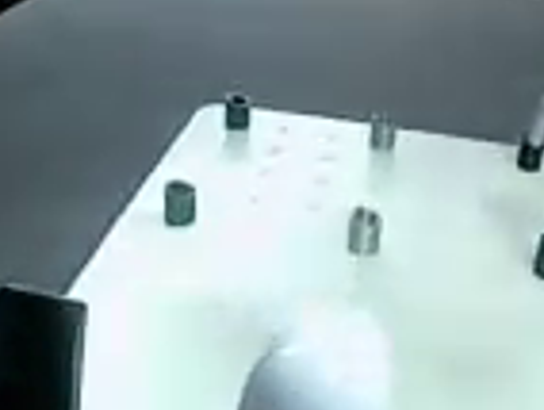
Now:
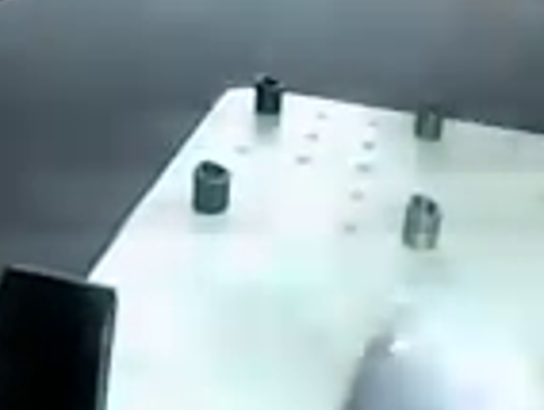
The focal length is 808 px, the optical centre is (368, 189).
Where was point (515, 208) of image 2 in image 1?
[458, 213]
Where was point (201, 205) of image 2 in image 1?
[170, 219]
